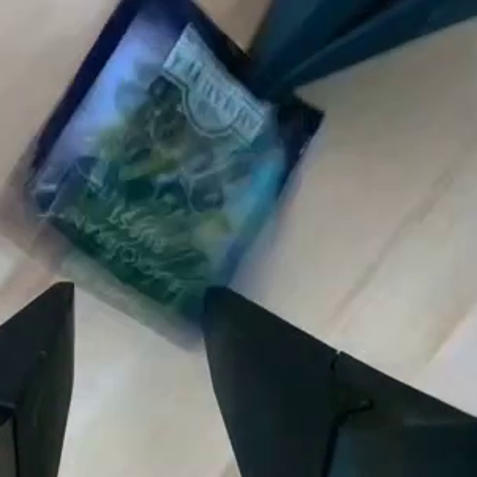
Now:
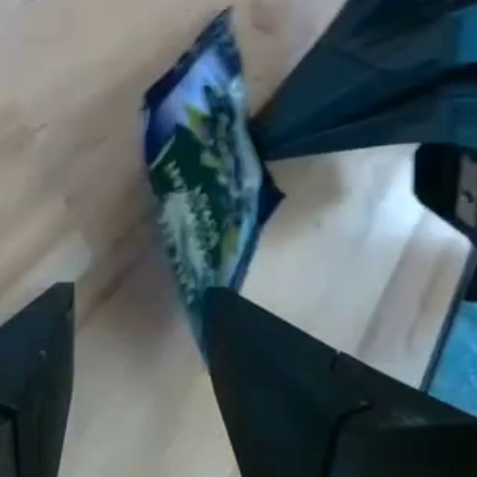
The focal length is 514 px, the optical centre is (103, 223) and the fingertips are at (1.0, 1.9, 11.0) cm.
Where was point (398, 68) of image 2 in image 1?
out of view
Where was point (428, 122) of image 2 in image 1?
out of view
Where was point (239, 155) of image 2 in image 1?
[203, 127]
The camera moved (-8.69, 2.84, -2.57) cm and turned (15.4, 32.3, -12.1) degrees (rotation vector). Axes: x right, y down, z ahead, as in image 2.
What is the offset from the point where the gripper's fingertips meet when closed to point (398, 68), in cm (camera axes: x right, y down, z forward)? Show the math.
In image 1: out of view, so can't triangulate
Estimated depth ≈ 14.6 cm
Right of the camera = (x - centre x) × depth / focal length = (398 - 103) × 14.6 / 514 = 8.4 cm
Down from the camera = (y - centre y) × depth / focal length = (68 - 223) × 14.6 / 514 = -4.4 cm
From the fingertips = (right, down, depth) - fingertips = (8.4, -4.4, 14.6) - (1.0, 1.9, 11.0) = (7.4, -6.3, 3.6) cm
Between the fingers? no
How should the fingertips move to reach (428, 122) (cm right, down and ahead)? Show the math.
In image 1: out of view, so can't triangulate
Estimated depth ≈ 15.3 cm
Right of the camera = (x - centre x) × depth / focal length = (428 - 103) × 15.3 / 514 = 9.7 cm
Down from the camera = (y - centre y) × depth / focal length = (122 - 223) × 15.3 / 514 = -3.0 cm
From the fingertips = (right, down, depth) - fingertips = (9.7, -3.0, 15.3) - (1.0, 1.9, 11.0) = (8.7, -4.9, 4.3) cm
Between the fingers? no
